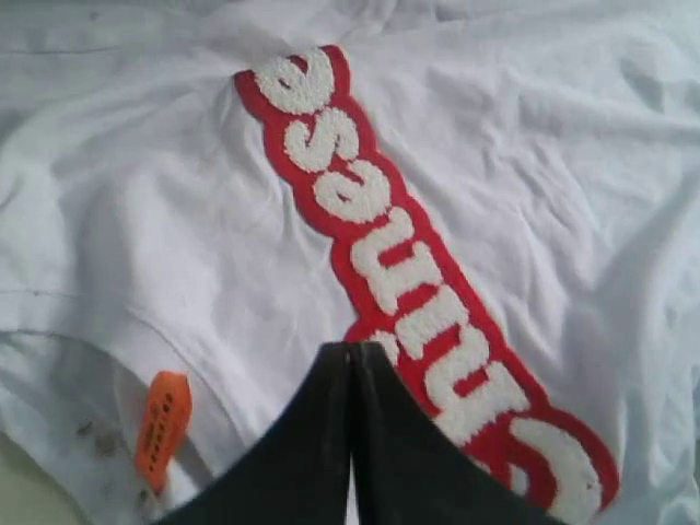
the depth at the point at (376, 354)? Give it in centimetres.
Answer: Roughly 10.8 centimetres.
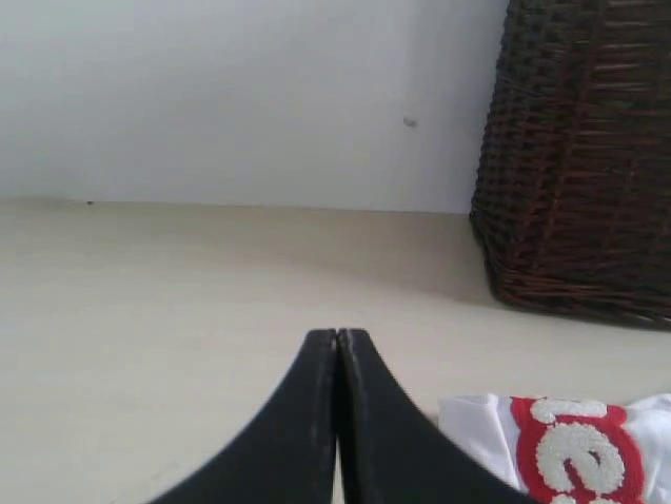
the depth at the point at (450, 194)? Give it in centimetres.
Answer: Roughly 68.8 centimetres.
